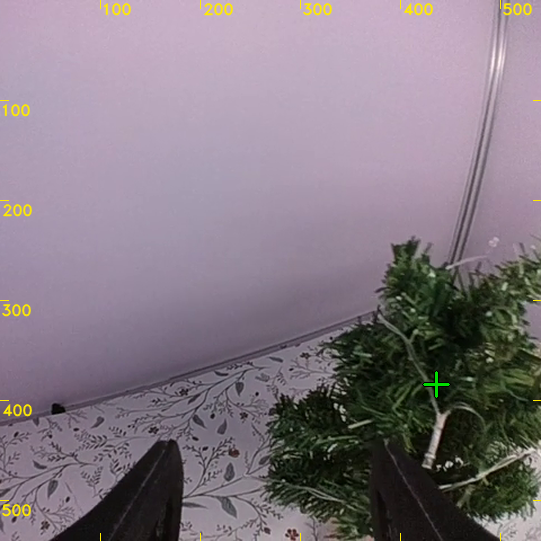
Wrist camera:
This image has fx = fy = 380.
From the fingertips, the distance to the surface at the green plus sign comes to 13 cm.
